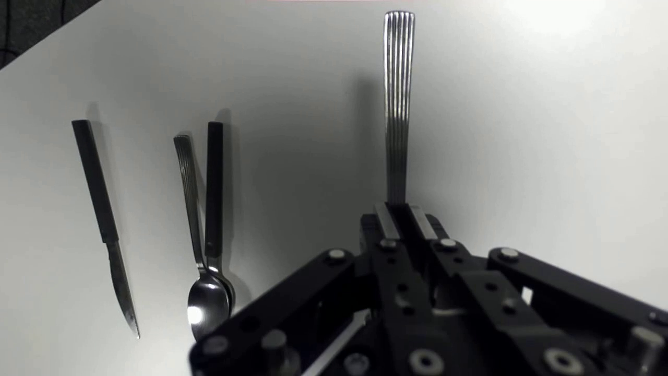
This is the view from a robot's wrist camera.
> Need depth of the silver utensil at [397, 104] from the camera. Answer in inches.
Approximately 6.4 inches.
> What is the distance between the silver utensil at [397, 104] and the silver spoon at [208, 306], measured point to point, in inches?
Approximately 9.4 inches.
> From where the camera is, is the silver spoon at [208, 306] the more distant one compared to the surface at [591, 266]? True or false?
True.
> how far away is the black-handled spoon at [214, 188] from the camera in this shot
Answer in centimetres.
Approximately 28.5 centimetres.
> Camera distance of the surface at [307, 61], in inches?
Approximately 9.7 inches.
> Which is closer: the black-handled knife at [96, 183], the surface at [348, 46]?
The surface at [348, 46].
